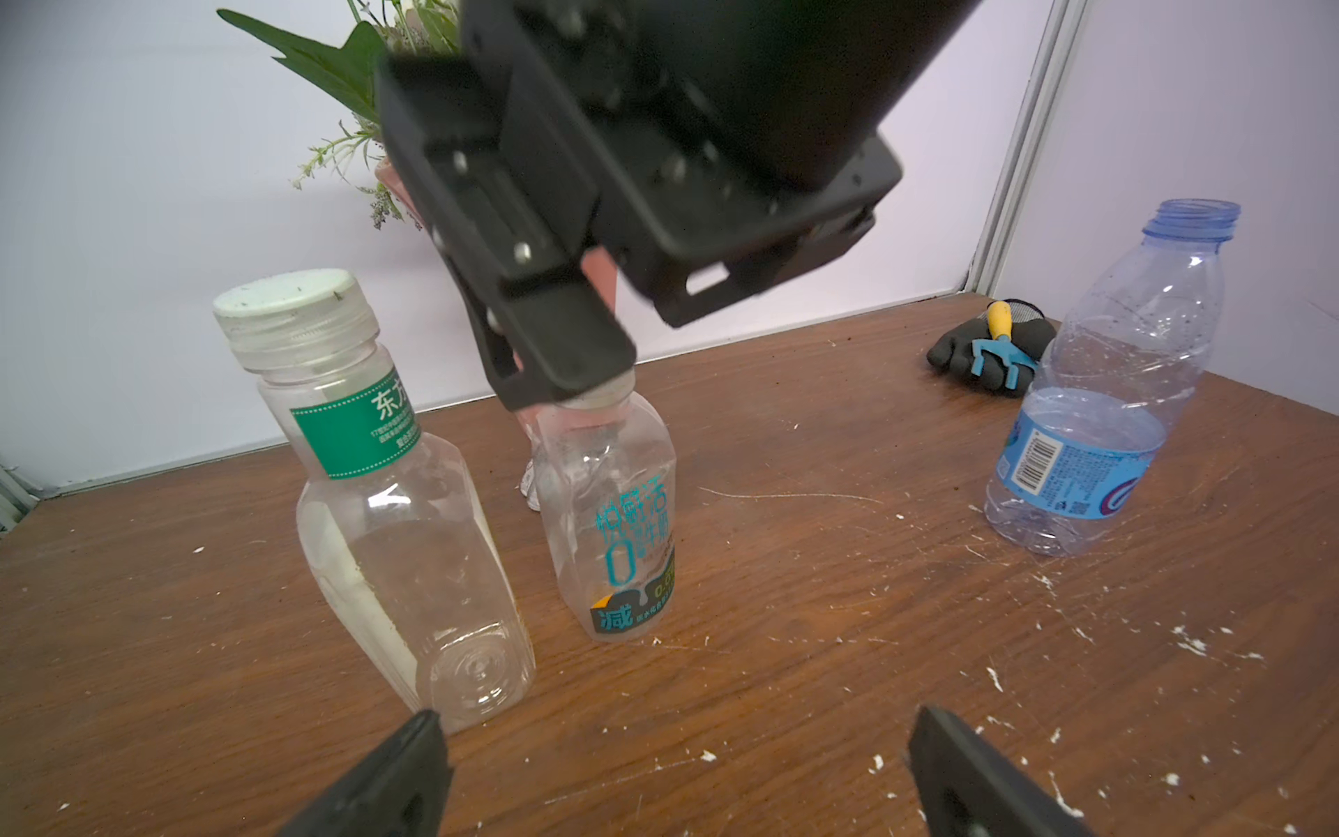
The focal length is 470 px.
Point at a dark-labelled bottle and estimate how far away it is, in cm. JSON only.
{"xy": [617, 521], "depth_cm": 23.3}
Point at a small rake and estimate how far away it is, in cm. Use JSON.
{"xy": [999, 342], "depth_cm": 50.2}
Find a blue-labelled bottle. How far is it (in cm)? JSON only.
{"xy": [1086, 434], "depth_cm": 26.3}
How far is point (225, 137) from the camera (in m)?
0.38
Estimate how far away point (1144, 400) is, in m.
0.25
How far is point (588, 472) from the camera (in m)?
0.22
